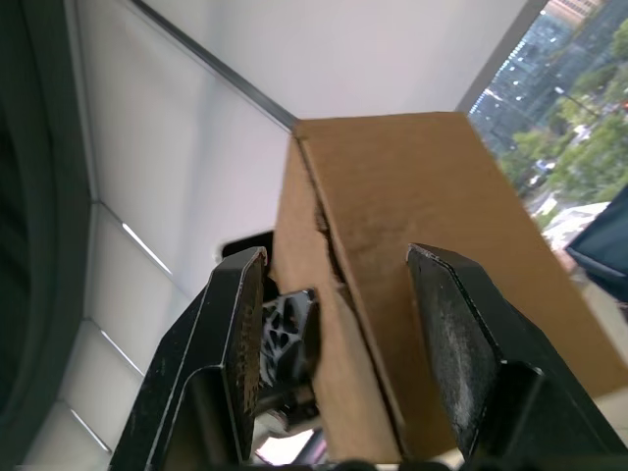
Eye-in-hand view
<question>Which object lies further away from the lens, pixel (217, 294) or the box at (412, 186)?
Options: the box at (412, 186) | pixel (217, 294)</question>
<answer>the box at (412, 186)</answer>
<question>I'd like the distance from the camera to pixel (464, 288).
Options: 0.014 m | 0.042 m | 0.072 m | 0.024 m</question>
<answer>0.072 m</answer>
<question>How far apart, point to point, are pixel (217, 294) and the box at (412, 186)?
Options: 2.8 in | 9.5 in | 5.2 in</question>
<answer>2.8 in</answer>
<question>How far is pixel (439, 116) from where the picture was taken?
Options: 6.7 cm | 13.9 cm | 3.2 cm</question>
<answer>13.9 cm</answer>
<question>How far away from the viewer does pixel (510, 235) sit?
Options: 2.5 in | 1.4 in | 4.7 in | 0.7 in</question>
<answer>4.7 in</answer>
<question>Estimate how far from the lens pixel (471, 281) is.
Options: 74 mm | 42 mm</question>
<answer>74 mm</answer>
